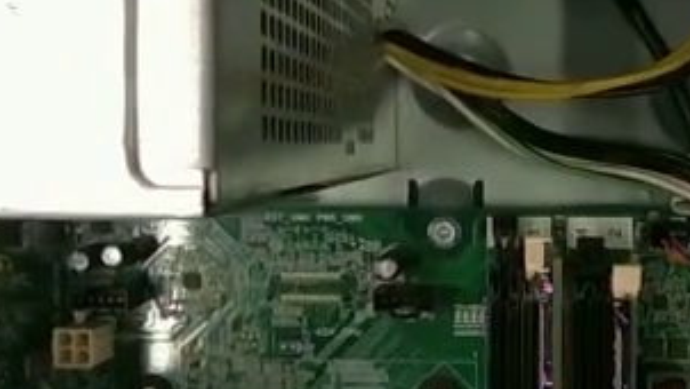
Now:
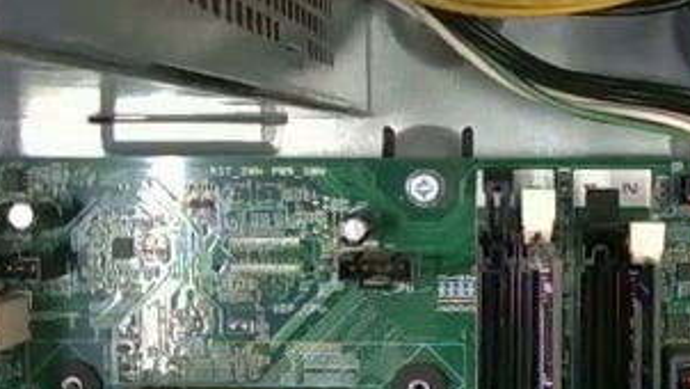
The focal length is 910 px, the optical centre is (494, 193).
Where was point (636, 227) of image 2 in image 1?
[617, 269]
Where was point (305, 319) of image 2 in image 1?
[343, 341]
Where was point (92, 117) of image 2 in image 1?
hidden
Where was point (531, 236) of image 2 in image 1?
[532, 275]
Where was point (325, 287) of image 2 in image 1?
[360, 314]
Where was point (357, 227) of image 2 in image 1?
[389, 266]
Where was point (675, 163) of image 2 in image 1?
[651, 212]
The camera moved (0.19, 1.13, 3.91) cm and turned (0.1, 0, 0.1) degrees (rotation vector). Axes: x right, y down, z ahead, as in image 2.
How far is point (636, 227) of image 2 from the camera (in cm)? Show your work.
In image 1: (617, 269)
Lens distortion: small
Corrected for the turn = (617, 269) rotated by (-0.1, 0, -0.1) degrees = (617, 270)
Shift in y = 270 − 227 = 43 px
Pixels from centre = 270 − 193 = 77 px
Depth = (focal length × move down − pixels from centre × move ahead) ÷ shift = (910 × 1.13 − 77 × 3.91) ÷ 43 = (1028.3 − 301.07) ÷ 43 = 727.23 ÷ 43 = 16.9 cm
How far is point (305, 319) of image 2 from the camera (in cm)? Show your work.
In image 1: (343, 341)
Lens distortion: small
Corrected for the turn = (343, 341) rotated by (-0.1, 0, -0.1) degrees = (343, 343)
Shift in x = 343 − 305 = 38 px
Pixels from centre = 343 − 494 = -151 px
Depth = (focal length × move right − pixels from centre × move ahead) ÷ shift = (910 × 0.19 − (-151) × 3.91) ÷ 38 = (172.9 − (-590.41)) ÷ 38 = 763.31 ÷ 38 = 20.1 cm
